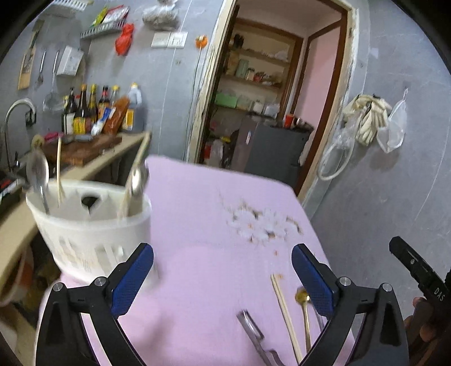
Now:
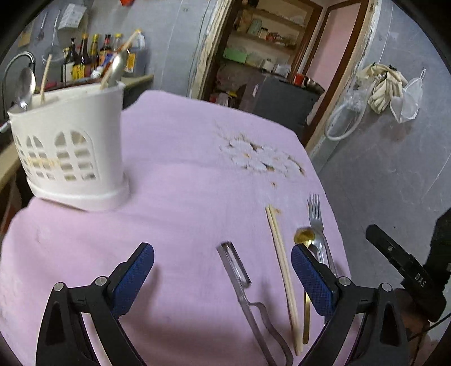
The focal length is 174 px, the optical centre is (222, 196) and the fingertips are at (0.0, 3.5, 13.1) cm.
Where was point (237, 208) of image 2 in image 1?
[248, 281]
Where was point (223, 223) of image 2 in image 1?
[238, 296]
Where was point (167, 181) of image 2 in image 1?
[185, 264]
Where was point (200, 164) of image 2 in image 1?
[210, 243]
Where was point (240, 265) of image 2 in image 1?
[254, 325]
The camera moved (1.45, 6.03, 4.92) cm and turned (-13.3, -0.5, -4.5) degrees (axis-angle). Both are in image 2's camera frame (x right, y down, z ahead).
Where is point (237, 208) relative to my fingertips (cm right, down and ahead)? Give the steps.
In image 1: (248, 281)
Lens distortion: too large to triangulate
Depth by eye: about 21.9 cm
Right of the camera = (x - centre x) * depth / focal length = (237 - 222) * 21.9 / 174 = 1.9 cm
Down from the camera = (y - centre y) * depth / focal length = (208 - 196) * 21.9 / 174 = 1.5 cm
From the fingertips = (right, down, depth) - fingertips = (1.9, 1.5, 21.9) - (0.0, 3.5, 13.1) = (1.9, -2.0, 8.8) cm
If I closed now, would that point be between the fingertips? no
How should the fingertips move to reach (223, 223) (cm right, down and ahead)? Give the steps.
In image 1: (238, 296)
Lens distortion: too large to triangulate
Depth by eye: about 19.8 cm
Right of the camera = (x - centre x) * depth / focal length = (223 - 222) * 19.8 / 174 = 0.1 cm
Down from the camera = (y - centre y) * depth / focal length = (223 - 196) * 19.8 / 174 = 3.1 cm
From the fingertips = (right, down, depth) - fingertips = (0.1, 3.1, 19.8) - (0.0, 3.5, 13.1) = (0.1, -0.4, 6.7) cm
If I closed now, would that point be between the fingertips? no
